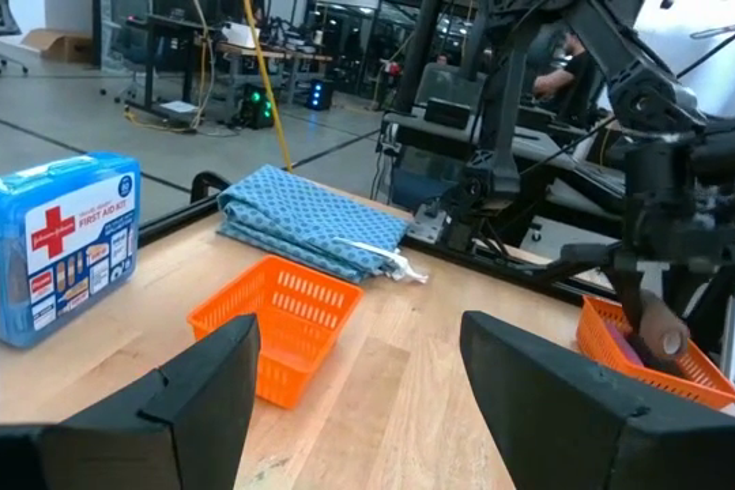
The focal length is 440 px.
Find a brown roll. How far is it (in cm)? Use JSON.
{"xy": [663, 332], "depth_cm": 48.1}
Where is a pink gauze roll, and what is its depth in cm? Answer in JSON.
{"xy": [618, 338], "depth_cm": 50.1}
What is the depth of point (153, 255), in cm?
54.6
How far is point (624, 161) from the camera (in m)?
0.50
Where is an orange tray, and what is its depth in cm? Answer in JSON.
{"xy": [304, 301], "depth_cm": 48.3}
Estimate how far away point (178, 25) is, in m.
4.07
